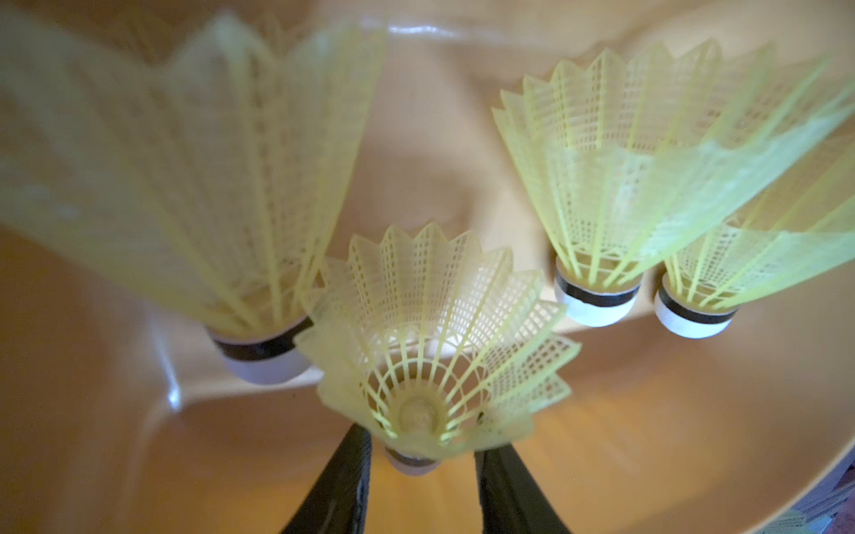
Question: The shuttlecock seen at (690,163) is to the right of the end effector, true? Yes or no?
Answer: Yes.

